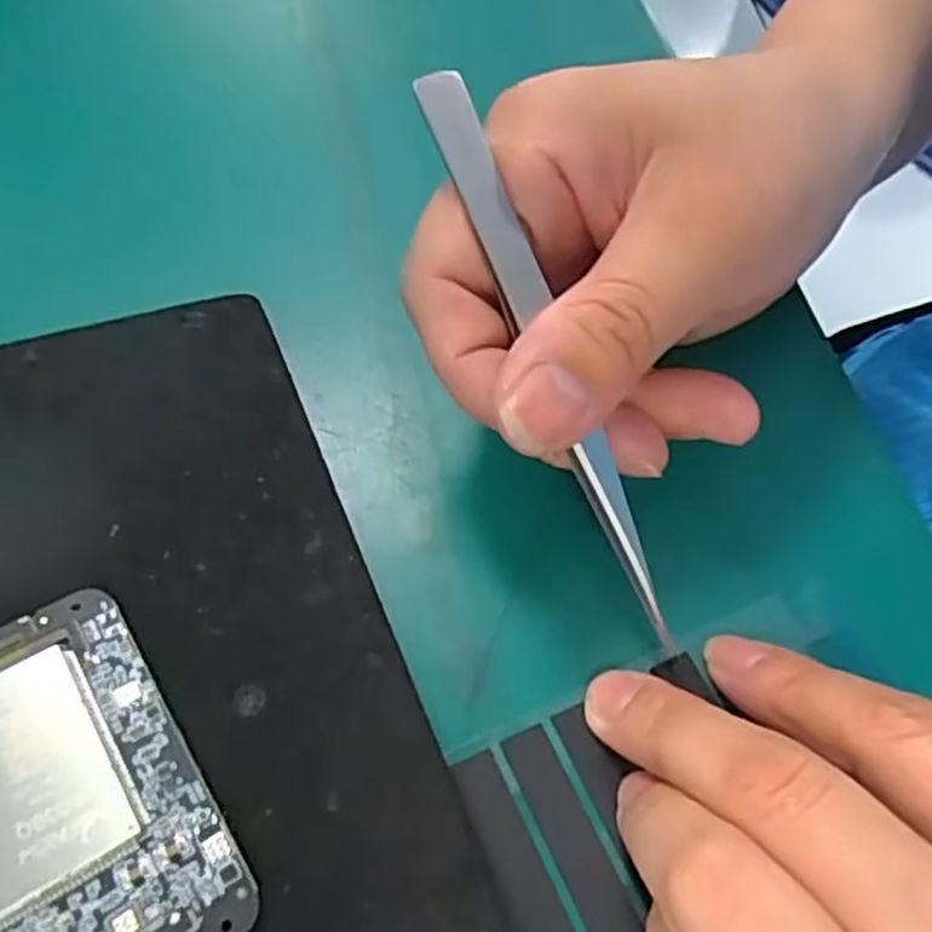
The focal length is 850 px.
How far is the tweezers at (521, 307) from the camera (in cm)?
17.2
